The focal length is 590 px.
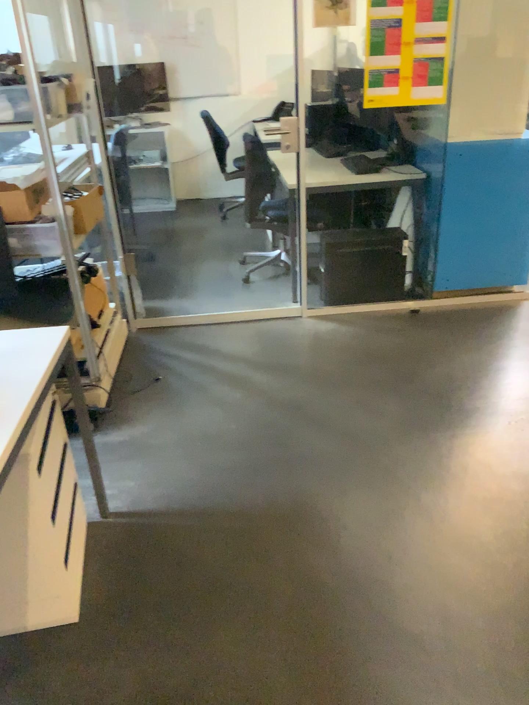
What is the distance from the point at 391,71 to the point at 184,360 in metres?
1.79

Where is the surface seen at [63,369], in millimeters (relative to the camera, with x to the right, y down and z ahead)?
(-614, 74, 1799)

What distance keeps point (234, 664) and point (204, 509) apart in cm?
59

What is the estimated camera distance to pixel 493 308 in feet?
11.3

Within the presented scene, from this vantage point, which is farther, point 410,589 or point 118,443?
point 118,443

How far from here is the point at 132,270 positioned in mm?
3910

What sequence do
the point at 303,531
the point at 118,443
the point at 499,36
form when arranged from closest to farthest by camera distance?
the point at 303,531 < the point at 118,443 < the point at 499,36

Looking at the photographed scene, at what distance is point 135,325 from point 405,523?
200 centimetres

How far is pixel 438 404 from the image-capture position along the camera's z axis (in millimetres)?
2566

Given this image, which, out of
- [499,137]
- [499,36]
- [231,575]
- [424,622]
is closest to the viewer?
[424,622]

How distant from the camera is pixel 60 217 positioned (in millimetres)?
2363

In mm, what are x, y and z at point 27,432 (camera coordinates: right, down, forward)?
(-574, 213, 1428)

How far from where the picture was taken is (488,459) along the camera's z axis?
87.1 inches

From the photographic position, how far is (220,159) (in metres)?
3.84

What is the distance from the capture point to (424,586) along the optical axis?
173cm

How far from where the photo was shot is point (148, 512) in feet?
6.74

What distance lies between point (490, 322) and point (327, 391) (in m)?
1.17

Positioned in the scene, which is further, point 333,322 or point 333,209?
point 333,209

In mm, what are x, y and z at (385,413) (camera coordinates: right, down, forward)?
(529, 295, 2535)

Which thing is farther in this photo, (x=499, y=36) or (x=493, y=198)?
(x=493, y=198)

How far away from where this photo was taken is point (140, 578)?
180cm

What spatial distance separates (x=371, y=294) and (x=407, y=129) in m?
1.03

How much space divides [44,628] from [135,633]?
0.26 metres
